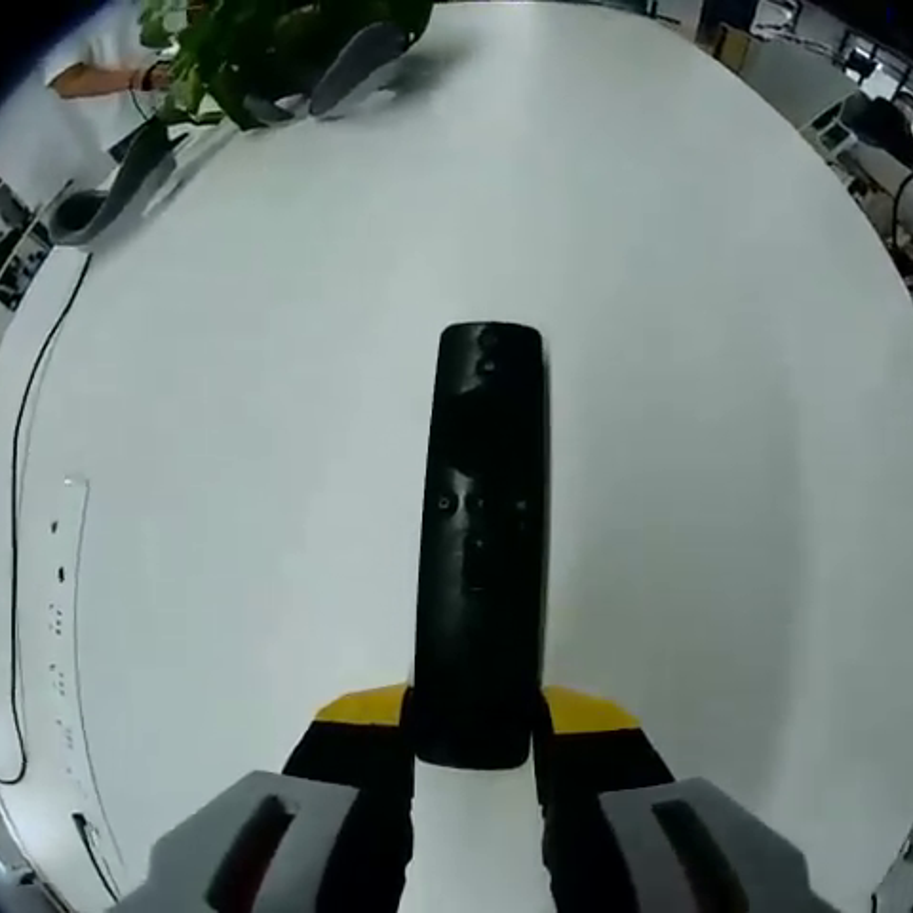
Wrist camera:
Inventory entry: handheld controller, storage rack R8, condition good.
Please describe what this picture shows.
The picture shows a gripper with yellow-marked jaws holding a black remote control over a white table, with green leaves and a person's arm visible in the background.
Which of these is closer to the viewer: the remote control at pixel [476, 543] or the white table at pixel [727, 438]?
The remote control.
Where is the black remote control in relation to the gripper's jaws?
The lower end of the black remote control is between the two jaws.
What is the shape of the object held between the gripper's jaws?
It is an elongated rectangle with rounded corners.
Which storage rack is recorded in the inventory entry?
Storage rack R8.
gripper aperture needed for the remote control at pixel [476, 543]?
I'd estimate 1.5 inches.
